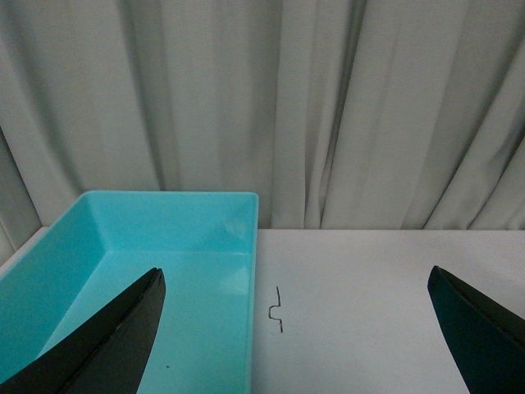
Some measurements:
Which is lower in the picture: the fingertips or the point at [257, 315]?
The point at [257, 315] is lower in the picture.
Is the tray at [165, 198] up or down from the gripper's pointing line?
The gripper should go down.
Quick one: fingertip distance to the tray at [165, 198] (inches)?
Looks like 14.9 inches.
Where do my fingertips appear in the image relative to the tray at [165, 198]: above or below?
The fingertips appear below the tray at [165, 198] in the image.
